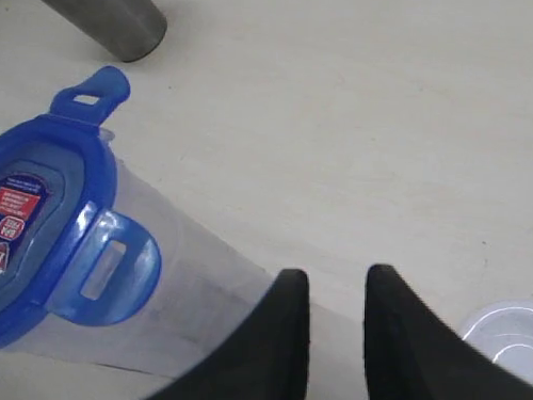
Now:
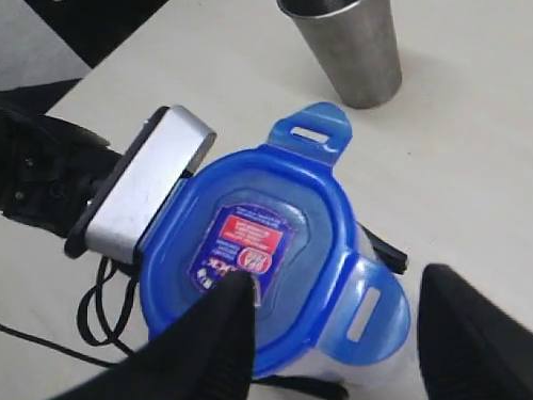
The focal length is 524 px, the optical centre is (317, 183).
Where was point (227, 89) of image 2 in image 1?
[25, 75]
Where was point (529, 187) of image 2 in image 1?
[259, 88]
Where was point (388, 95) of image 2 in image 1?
[154, 42]
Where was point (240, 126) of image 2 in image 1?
[35, 104]
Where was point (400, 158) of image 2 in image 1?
[162, 94]
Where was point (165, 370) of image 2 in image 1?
on the gripper
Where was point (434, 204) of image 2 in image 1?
[187, 124]
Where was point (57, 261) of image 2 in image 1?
out of view
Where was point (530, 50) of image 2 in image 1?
out of view
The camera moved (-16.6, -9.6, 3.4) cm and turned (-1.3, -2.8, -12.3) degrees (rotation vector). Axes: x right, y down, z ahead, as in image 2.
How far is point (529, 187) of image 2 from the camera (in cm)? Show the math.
In image 1: (259, 88)
Lens distortion: small
With the camera's turn undone = (259, 88) rotated by (1.3, 2.8, 12.3) degrees = (307, 69)
Disparity in x = 307 - 529 = -222 px
Pixels from centre = 307 - 317 = -10 px
Depth = (focal length * move right - pixels from centre * move ahead) / disparity = (524 * (-16.6) - (-10) * 3.4) / (-222) = (-8698.4 - (-34)) / (-222) = -8664.4 / (-222) = 39.0 cm
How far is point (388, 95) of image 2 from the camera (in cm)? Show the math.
In image 1: (154, 42)
Lens distortion: small
With the camera's turn undone = (154, 42) rotated by (1.3, 2.8, 12.3) degrees = (215, 2)
Disparity in x = 215 - 388 = -173 px
Pixels from centre = 215 - 317 = -102 px
Depth = (focal length * move right - pixels from centre * move ahead) / disparity = (524 * (-16.6) - (-102) * 3.4) / (-173) = (-8698.4 - (-346.8)) / (-173) = -8351.6 / (-173) = 48.3 cm
